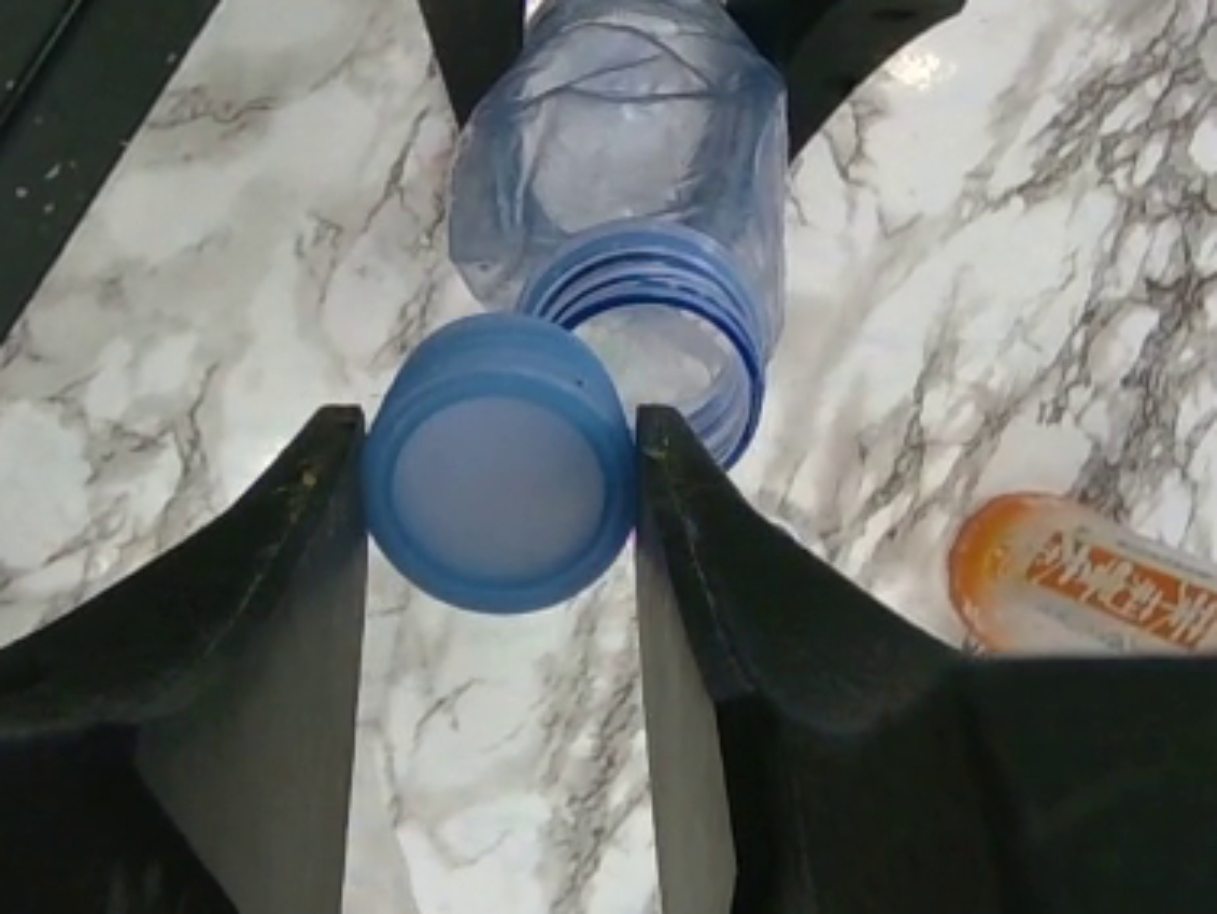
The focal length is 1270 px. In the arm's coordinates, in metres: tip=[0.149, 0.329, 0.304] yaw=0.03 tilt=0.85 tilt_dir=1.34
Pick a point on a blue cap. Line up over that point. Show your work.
Blue cap: pixel (501, 444)
Spot straight below the gripper: (505, 439)
Gap right in the picture ≈ -0.003 m
Gap up in the picture ≈ 0.001 m
Picture right, in the arm's axes = (cos(yaw), sin(yaw)) = (cos(0.03), sin(0.03)) = (1.000, 0.030)
Picture up, in the arm's axes = (-sin(yaw), cos(yaw)) = (-0.030, 1.000)
Move = gap right × picture right + gap up × picture up = -0.003 × (1.000, 0.030) + 0.001 × (-0.030, 1.000) = (-0.003, 0.001) m
Goal = tip + move = (0.149, 0.329) + (-0.003, 0.001) = (0.146, 0.330) m
Length of the move = √((-0.003)² + 0.001²) = 0.003 m
Lined up to begin with (within 0.02 m)? 0.003 < 0.02, so yes
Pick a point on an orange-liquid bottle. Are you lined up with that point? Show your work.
Orange-liquid bottle: pixel (1047, 579)
Spot straight below the gripper: (505, 439)
Gap right in the picture ≈ 0.250 m
Gap up in the picture ≈ -0.108 m
Picture right, in the arm's axes = (cos(yaw), sin(yaw)) = (cos(0.03), sin(0.03)) = (1.000, 0.030)
Picture up, in the arm's axes = (-sin(yaw), cos(yaw)) = (-0.030, 1.000)
Move = gap right × picture right + gap up × picture up = 0.250 × (1.000, 0.030) + (-0.108) × (-0.030, 1.000) = (0.253, -0.101) m
Goal = tip + move = (0.149, 0.329) + (0.253, -0.101) = (0.402, 0.228) m
Length of the move = √(0.253² + (-0.101)²) = 0.272 m
Lined up (within 0.02 m)? 0.272 ≥ 0.02, so no
